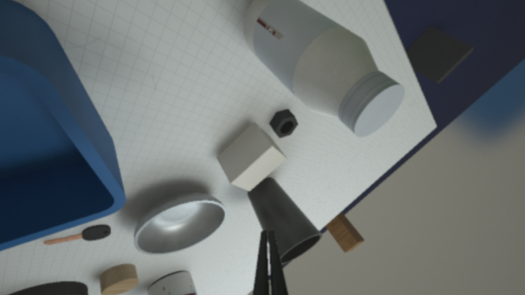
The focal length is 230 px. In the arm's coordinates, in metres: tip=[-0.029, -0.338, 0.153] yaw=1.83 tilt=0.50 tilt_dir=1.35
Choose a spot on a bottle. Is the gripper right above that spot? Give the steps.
Bottle: pixel (321, 62)
Where the gripper would land: (192, 102)
Offset right in the picture ≈ 0.056 m
Offset up in the picture ≈ 0.055 m
Picture right, in the arm's axes = (cos(yaw), sin(yaw)) = (cos(1.83), sin(1.83)) = (-0.256, 0.967)
Picture up, in the arm's axes = (-sin(yaw), cos(yaw)) = (-0.967, -0.256)
Move = offset right × picture right + offset up × picture up = 0.056 × (-0.256, 0.967) + 0.055 × (-0.967, -0.256) = (-0.068, 0.040) m
New position = tip + move = (-0.029, -0.338) + (-0.068, 0.040) = (-0.097, -0.298) m
Distance to move = √((-0.068)² + 0.040²) = 0.079 m
Lined up (within 0.02 m)? 0.079 ≥ 0.02, so no
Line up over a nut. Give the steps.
Nut: pixel (279, 120)
Where the gripper would land: (192, 102)
Offset right in the picture ≈ 0.076 m
Offset up in the picture ≈ -0.042 m
Picture right, in the arm's axes = (cos(yaw), sin(yaw)) = (cos(1.83), sin(1.83)) = (-0.256, 0.967)
Picture up, in the arm's axes = (-sin(yaw), cos(yaw)) = (-0.967, -0.256)
Move = offset right × picture right + offset up × picture up = 0.076 × (-0.256, 0.967) + (-0.042) × (-0.967, -0.256) = (0.021, 0.084) m
New position = tip + move = (-0.029, -0.338) + (0.021, 0.084) = (-0.008, -0.254) m
Distance to move = √(0.021² + 0.084²) = 0.087 m
Already lined up (within 0.02 m)? 0.087 ≥ 0.02, so no
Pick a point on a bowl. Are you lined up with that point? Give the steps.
Bowl: pixel (178, 223)
Where the gripper would land: (192, 102)
Offset right in the picture ≈ -0.065 m
Offset up in the picture ≈ -0.156 m
Picture right, in the arm's axes = (cos(yaw), sin(yaw)) = (cos(1.83), sin(1.83)) = (-0.256, 0.967)
Picture up, in the arm's axes = (-sin(yaw), cos(yaw)) = (-0.967, -0.256)
Move = offset right × picture right + offset up × picture up = -0.065 × (-0.256, 0.967) + (-0.156) × (-0.967, -0.256) = (0.167, -0.023) m
New position = tip + move = (-0.029, -0.338) + (0.167, -0.023) = (0.138, -0.361) m
Distance to move = √(0.167² + (-0.023)²) = 0.169 m
Lined up (within 0.02 m)? 0.169 ≥ 0.02, so no
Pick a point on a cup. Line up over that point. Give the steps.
Cup: pixel (283, 220)
Where the gripper would land: (192, 102)
Offset right in the picture ≈ 0.049 m
Offset up in the picture ≈ -0.141 m
Picture right, in the arm's axes = (cos(yaw), sin(yaw)) = (cos(1.83), sin(1.83)) = (-0.256, 0.967)
Picture up, in the arm's axes = (-sin(yaw), cos(yaw)) = (-0.967, -0.256)
Move = offset right × picture right + offset up × picture up = 0.049 × (-0.256, 0.967) + (-0.141) × (-0.967, -0.256) = (0.124, 0.083) m
New position = tip + move = (-0.029, -0.338) + (0.124, 0.083) = (0.095, -0.255) m
Distance to move = √(0.124² + 0.083²) = 0.149 m
Already lined up (within 0.02 m)? 0.149 ≥ 0.02, so no
